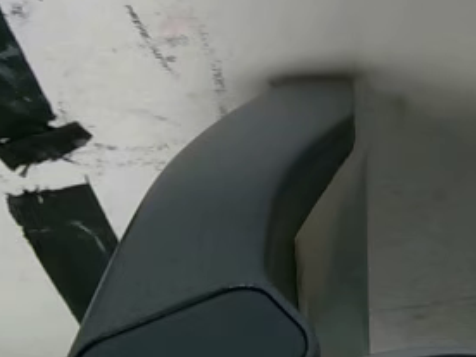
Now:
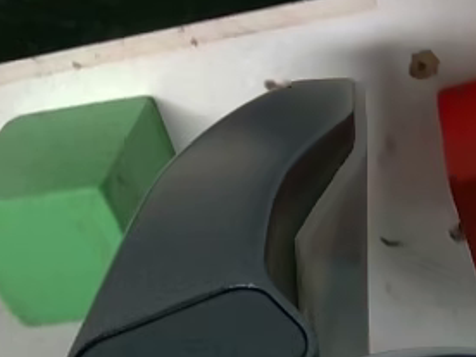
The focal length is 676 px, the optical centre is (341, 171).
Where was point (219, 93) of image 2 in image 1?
out of view
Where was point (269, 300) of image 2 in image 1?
on the gripper
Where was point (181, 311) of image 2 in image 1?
on the gripper
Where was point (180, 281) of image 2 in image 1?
on the gripper
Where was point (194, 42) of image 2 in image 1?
out of view
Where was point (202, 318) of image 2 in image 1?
on the gripper
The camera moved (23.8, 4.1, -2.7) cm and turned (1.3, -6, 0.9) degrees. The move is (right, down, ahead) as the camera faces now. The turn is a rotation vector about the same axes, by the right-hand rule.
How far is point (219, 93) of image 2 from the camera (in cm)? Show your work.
Match in image 1: out of view, so can't triangulate
Depth by eye ≈ 16.9 cm
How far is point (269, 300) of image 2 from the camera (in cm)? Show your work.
Match in image 1: it moves with the camera, so can't triangulate
Depth by eye ≈ 7.4 cm
